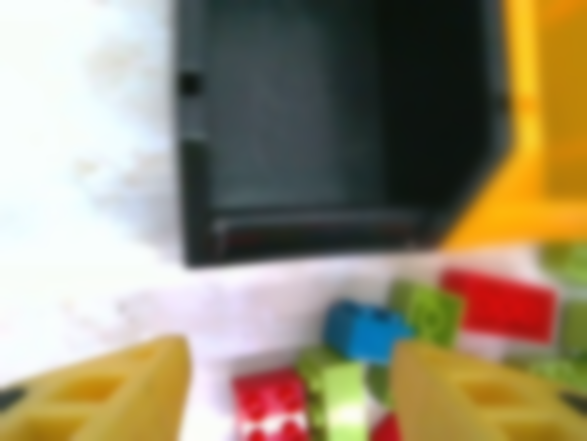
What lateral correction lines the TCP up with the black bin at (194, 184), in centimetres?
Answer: left 3.0 cm
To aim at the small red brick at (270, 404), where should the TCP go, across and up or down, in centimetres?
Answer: left 0.9 cm, then down 7.4 cm
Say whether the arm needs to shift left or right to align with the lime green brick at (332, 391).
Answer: right
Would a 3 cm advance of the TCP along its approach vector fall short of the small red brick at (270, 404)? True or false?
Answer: true
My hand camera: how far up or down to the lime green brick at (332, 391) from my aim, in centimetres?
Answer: down 6.5 cm
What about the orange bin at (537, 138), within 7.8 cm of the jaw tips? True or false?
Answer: false
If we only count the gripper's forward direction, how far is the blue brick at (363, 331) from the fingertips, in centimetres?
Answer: 5.7 cm
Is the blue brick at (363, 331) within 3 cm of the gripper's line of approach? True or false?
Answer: false
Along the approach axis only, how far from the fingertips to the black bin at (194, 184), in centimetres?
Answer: 3.8 cm
